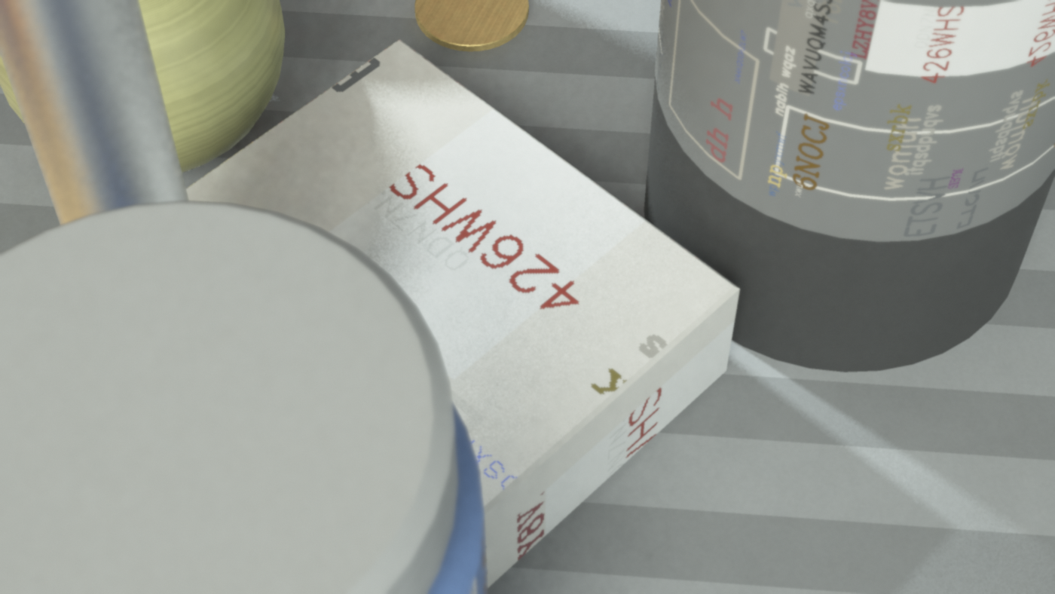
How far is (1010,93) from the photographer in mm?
266

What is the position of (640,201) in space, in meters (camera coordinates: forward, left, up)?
(0.349, -0.023, 0.019)

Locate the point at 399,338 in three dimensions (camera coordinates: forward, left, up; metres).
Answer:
(0.176, 0.013, -0.004)

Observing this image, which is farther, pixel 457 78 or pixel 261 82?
pixel 457 78

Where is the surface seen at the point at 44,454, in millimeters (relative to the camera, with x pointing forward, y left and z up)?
(168, 47, -15)

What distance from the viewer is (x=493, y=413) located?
0.939 feet

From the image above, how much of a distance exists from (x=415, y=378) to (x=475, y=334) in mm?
122

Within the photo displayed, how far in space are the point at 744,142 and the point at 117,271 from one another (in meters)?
0.133

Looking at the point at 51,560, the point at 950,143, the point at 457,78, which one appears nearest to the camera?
the point at 51,560

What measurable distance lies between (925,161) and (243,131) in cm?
13.5

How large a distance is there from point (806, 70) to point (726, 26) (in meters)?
0.015

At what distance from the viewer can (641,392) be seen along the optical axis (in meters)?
0.296

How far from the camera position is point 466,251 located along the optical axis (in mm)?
306

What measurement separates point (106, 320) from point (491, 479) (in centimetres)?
11.1

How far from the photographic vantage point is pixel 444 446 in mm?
170

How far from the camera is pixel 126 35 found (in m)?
0.220

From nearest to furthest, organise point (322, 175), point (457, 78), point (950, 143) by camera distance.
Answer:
point (950, 143) → point (322, 175) → point (457, 78)

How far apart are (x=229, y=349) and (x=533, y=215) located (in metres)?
0.141

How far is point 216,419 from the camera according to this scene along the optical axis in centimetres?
17.1

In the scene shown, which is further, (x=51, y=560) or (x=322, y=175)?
(x=322, y=175)

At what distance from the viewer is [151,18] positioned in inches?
12.21

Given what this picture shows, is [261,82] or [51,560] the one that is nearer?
[51,560]

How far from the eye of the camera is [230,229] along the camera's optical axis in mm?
185
